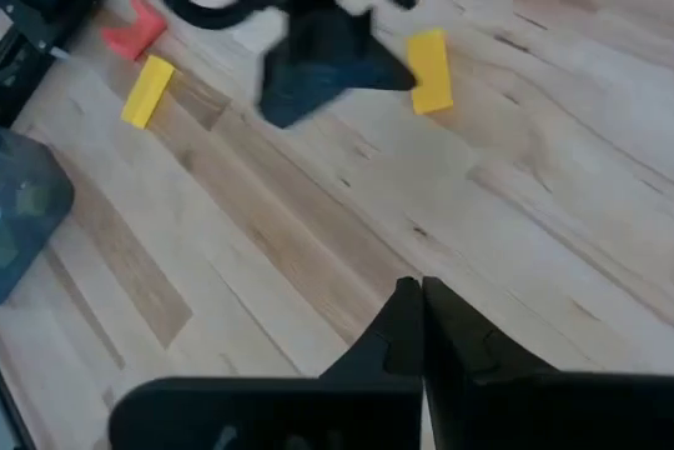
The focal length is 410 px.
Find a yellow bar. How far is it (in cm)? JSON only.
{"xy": [427, 56], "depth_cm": 31.9}
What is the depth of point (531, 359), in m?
0.06
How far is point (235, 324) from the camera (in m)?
0.35
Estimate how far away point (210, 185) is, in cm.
38.7
